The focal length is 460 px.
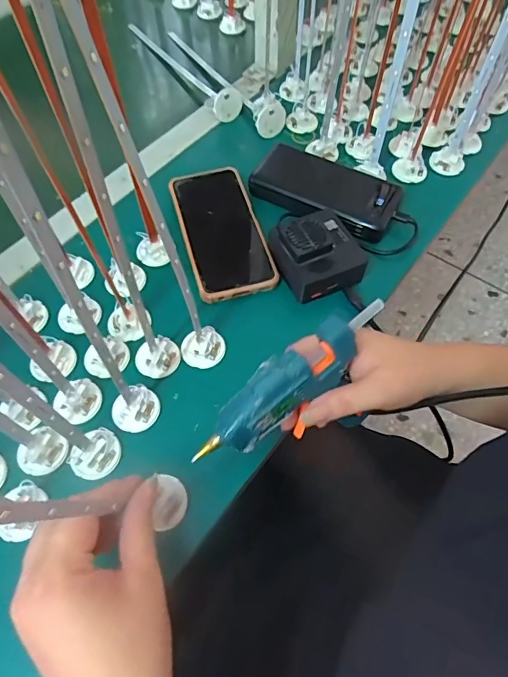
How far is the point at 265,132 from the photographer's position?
1.810 ft

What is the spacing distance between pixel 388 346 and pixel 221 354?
14.8 centimetres

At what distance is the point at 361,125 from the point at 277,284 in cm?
24.3

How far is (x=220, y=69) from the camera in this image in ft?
2.537

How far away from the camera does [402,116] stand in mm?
568

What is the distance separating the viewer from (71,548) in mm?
233

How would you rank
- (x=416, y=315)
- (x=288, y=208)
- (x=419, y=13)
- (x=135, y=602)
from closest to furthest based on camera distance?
(x=135, y=602)
(x=288, y=208)
(x=419, y=13)
(x=416, y=315)

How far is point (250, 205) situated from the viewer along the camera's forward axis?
490mm

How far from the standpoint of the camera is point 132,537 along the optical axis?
26.0cm

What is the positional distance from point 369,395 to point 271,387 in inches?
2.96

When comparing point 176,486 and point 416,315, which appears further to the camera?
point 416,315

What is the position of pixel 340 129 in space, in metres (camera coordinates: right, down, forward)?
(0.104, -0.249, 0.547)

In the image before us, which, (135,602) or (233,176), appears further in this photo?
(233,176)

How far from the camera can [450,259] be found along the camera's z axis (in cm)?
137.9

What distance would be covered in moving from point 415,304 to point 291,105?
33.40 inches

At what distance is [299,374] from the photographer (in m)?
0.300

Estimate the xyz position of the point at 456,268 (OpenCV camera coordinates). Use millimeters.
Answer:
(603, -210, 1365)

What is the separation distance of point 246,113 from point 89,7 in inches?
12.65

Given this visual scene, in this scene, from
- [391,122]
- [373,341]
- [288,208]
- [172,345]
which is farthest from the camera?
[391,122]

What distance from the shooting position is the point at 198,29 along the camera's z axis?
0.736 meters

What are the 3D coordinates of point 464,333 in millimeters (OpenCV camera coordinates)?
(584, -14, 1270)

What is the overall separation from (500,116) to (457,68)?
0.096m

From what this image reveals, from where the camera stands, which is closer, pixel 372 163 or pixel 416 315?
pixel 372 163
